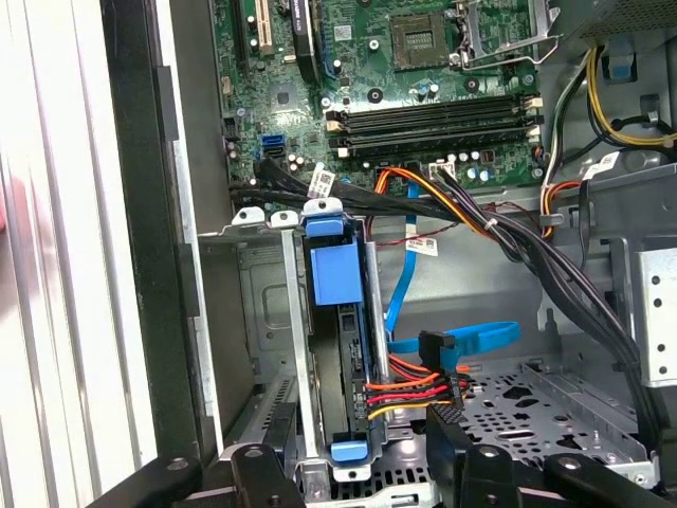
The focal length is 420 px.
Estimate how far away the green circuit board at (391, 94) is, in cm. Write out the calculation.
Actual span ≈ 23.7 cm
Edge pixels: (222, 94), (531, 94)
Apparent span = 531 - 222 = 309 px
Distance = focal length * actual span / apparent span = 420 * 23.7 / 309 = 32.2 cm
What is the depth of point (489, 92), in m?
0.324
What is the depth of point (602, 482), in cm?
9.4
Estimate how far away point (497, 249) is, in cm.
34.6
